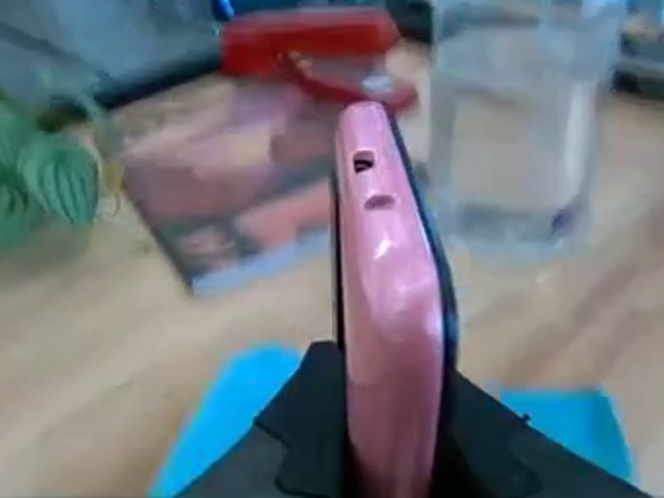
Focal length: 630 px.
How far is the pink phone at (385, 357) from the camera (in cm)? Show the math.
Physical size ≈ 1.2 cm
Endpoints: (347, 358), (454, 357)
Size in the image = √((454 - 347)² + (358 - 357)²) = 107 px
Distance from the camera = focal length × physical size / size in the image = 630 × 1.2 / 107 = 7.1 cm
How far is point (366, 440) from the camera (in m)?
0.074
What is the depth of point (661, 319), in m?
0.279
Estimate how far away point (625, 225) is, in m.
0.340
